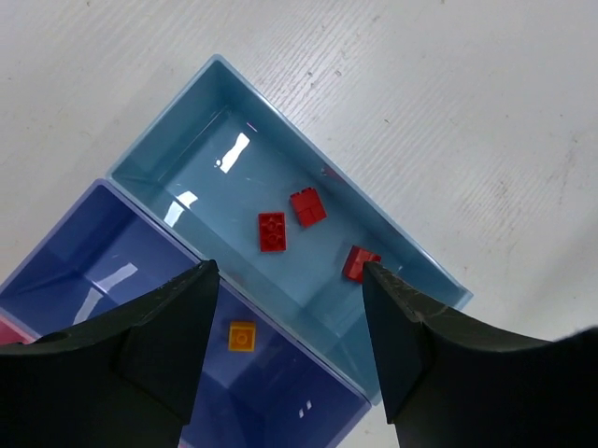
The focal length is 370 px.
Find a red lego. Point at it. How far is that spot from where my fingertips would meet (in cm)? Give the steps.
Where the fingertips would meet: pixel (287, 269), depth ≈ 14.9 cm
Red lego: pixel (353, 261), depth ≈ 23.1 cm
Forward = object depth - fingertip depth = 23.1 - 14.9 = 8.2 cm
Right of the fingertips ≈ 3.9 cm
Down from the fingertips ≈ 0.4 cm
Straight-line distance = √(forward² + right² + down²) = √(8.2² + 3.9² + 0.4²) = 9.1 cm
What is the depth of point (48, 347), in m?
0.064
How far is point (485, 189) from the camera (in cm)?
25.4
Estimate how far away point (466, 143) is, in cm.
25.0
